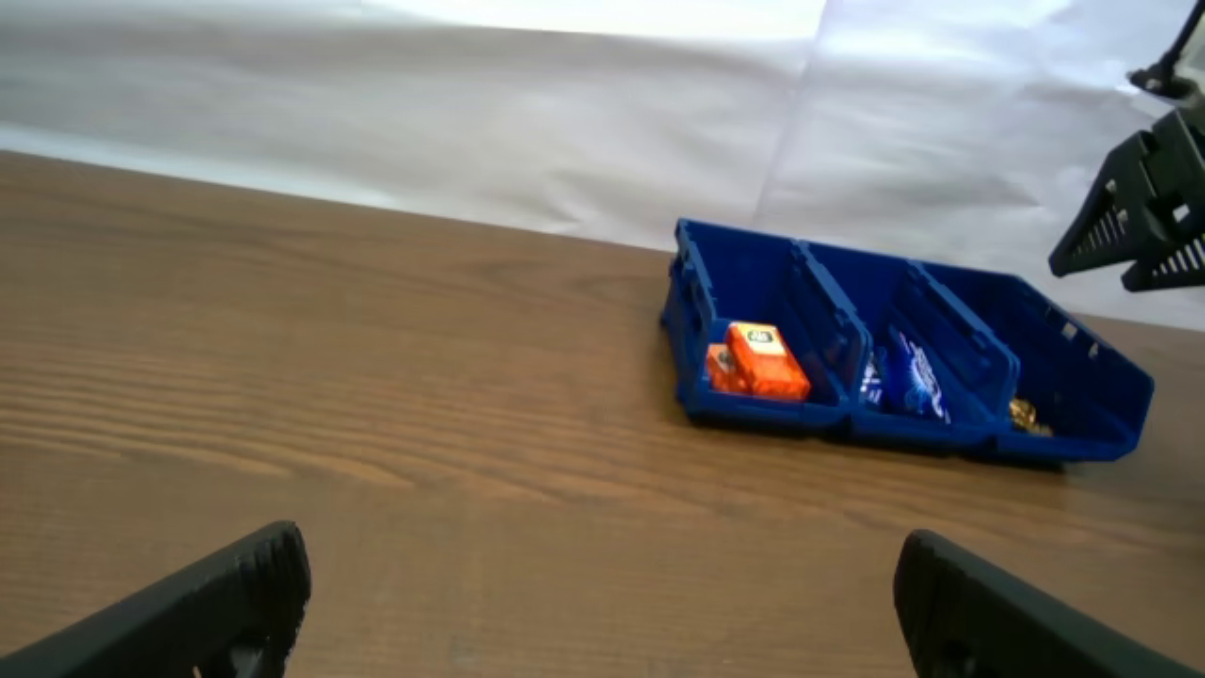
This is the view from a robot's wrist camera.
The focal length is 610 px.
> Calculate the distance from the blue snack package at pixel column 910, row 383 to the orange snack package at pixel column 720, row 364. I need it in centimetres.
12.7
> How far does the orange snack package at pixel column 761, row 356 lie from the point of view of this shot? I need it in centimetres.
38.9
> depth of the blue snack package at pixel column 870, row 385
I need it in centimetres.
41.8
